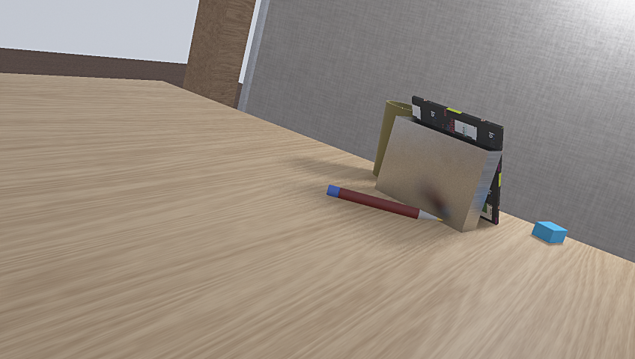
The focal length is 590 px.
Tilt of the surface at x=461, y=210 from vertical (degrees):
0
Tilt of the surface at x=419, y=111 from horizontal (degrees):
59
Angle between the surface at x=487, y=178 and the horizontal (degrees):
90
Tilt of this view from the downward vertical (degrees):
75
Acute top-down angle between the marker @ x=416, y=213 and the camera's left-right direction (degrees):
5
